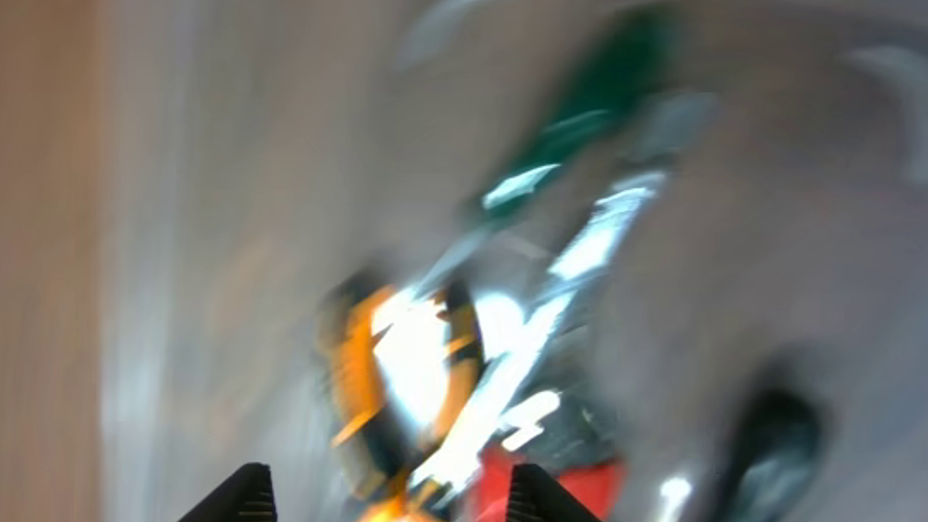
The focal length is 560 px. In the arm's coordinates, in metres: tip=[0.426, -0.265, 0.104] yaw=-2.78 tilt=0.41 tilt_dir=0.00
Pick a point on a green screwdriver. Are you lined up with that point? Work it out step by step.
Green screwdriver: at (618, 77)
Spot straight below the gripper: (514, 304)
Offset right in the picture ≈ 0.025 m
Offset up in the picture ≈ 0.072 m
Picture right, in the arm's axes = (cos(yaw), sin(yaw)) = (cos(-2.78), sin(-2.78)) = (-0.935, -0.354)
Picture up, in the arm's axes = (-sin(yaw), cos(yaw)) = (0.354, -0.935)
Move = offset right × picture right + offset up × picture up = 0.025 × (-0.935, -0.354) + 0.072 × (0.354, -0.935) = (0.002, -0.076) m
Goal = tip + move = (0.426, -0.265) + (0.002, -0.076) = (0.428, -0.341) m
Distance to move = √(0.002² + (-0.076)²) = 0.076 m
Lined up (within 0.02 m)? 0.076 ≥ 0.02, so no
